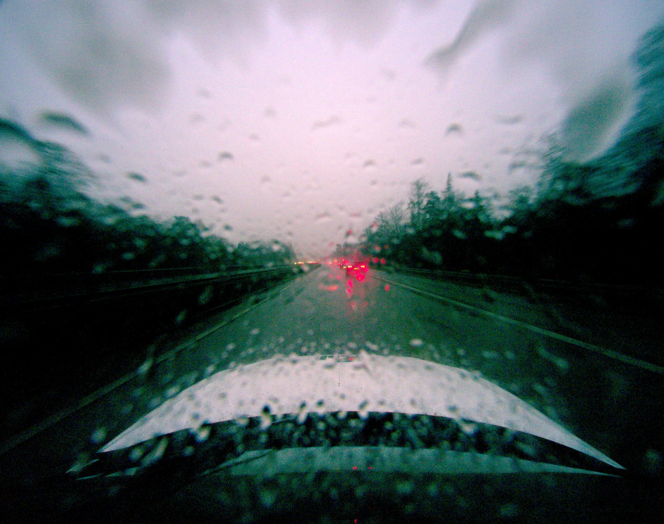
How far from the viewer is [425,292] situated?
1212 cm

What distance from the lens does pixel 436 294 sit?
36.3 ft

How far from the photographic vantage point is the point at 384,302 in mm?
8947

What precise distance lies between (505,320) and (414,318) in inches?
88.5

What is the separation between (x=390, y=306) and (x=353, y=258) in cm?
1557

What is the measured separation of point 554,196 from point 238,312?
24004 mm

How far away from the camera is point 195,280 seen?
993 cm

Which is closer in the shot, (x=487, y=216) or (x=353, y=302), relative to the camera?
(x=353, y=302)

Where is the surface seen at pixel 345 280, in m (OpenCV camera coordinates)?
(0.88, 1.85, 23.55)

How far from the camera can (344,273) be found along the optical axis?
23.6 metres

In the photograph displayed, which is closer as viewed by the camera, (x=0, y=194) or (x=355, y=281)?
(x=355, y=281)

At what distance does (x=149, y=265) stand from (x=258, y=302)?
40918mm

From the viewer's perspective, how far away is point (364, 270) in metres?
23.5

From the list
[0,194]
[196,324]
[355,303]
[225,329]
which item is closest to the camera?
[225,329]

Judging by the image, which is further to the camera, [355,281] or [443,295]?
[355,281]

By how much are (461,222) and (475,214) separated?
104ft

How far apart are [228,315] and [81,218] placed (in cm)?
3440

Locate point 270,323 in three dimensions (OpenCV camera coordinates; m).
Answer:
(-1.67, 1.56, 6.25)

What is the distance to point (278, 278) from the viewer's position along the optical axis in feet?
63.5

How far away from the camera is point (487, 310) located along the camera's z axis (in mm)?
7453

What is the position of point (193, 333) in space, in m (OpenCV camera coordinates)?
(-3.17, 1.60, 5.51)

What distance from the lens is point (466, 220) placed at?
2716 cm

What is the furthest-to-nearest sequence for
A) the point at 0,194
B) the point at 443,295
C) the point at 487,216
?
1. the point at 487,216
2. the point at 0,194
3. the point at 443,295
